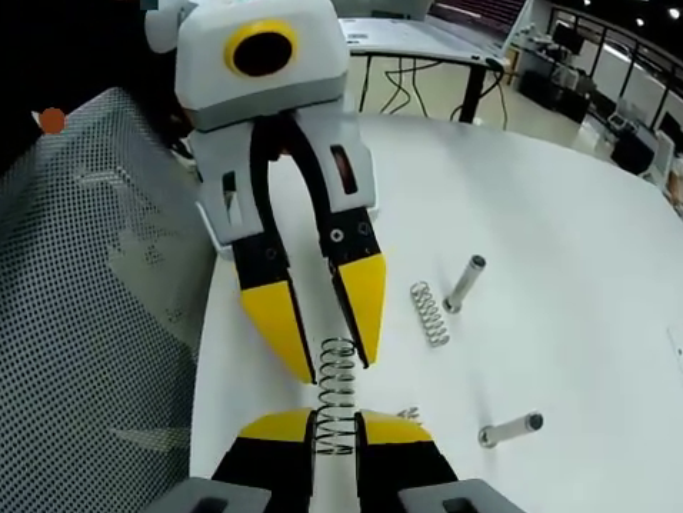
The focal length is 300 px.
- Is there a loose spring in this image? Yes or no?
- yes
- Given point (563, 345) and point (86, 223), return the one farther from the camera. Use a full sentence.
- Between point (563, 345) and point (86, 223), the more distant from the lens is point (563, 345).
- Distance between point (497, 440) and point (112, 176) please
Use a full sentence.
- Going straight from point (497, 440) to point (112, 176) covers 32.4 cm.
- Can you see whether point (540, 95) or the pin located at (463, 282) is farther from the camera? Use a full sentence.
- Looking at point (540, 95) and the pin located at (463, 282), the one further back is point (540, 95).
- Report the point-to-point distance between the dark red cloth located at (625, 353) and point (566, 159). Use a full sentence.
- This photo doesn't show any dark red cloth.
